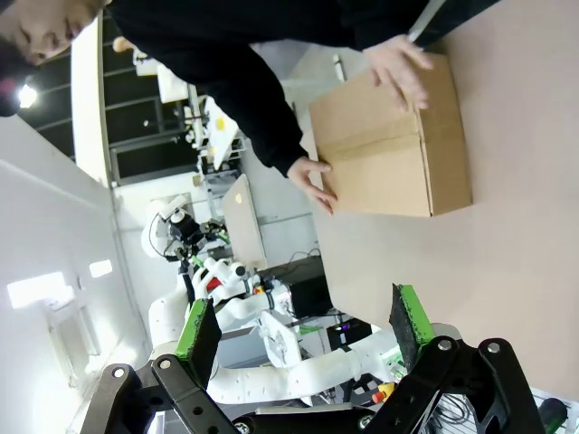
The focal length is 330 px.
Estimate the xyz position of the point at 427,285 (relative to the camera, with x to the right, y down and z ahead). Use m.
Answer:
(0.287, 0.125, 0.638)

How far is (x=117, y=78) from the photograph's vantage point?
4.748 meters

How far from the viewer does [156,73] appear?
4.776 metres

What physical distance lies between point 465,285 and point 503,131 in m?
0.283

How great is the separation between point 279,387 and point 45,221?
2660 mm

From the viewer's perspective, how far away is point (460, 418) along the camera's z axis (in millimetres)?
756

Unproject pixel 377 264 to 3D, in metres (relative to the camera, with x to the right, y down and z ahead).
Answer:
(0.221, 0.099, 0.807)

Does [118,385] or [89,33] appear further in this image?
[89,33]

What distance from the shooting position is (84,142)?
4.547m

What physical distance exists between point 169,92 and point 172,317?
14.803 ft

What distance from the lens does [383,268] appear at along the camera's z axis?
2.587 ft

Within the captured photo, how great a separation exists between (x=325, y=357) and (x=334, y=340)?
1319 mm

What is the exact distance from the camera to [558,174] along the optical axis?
1.056 feet

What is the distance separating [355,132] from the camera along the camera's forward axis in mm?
592

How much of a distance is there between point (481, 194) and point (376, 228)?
0.335 m

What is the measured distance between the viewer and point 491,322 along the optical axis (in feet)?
1.579

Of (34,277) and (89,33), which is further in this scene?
(89,33)

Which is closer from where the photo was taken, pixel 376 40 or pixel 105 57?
pixel 376 40

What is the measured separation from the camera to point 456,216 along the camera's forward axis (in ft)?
1.724

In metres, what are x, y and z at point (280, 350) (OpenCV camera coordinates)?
(-0.065, 0.894, 2.235)

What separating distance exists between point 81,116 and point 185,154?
6.474ft

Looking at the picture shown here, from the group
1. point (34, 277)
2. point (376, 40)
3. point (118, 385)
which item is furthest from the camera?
point (34, 277)

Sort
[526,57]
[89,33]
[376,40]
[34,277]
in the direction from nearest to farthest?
[526,57]
[376,40]
[34,277]
[89,33]
